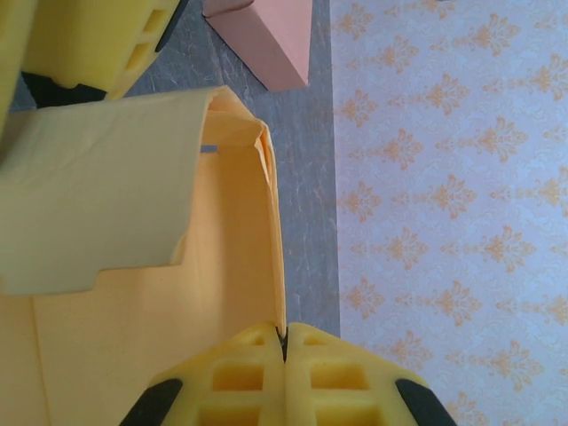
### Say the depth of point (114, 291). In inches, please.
About 4.6 inches.

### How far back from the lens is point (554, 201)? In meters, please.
About 0.420 meters.

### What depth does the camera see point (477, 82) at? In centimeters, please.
About 46.5 centimeters.

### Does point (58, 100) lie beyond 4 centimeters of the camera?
Yes.

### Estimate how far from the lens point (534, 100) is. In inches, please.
About 17.1 inches.

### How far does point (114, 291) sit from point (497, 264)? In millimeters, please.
About 463 millimeters.

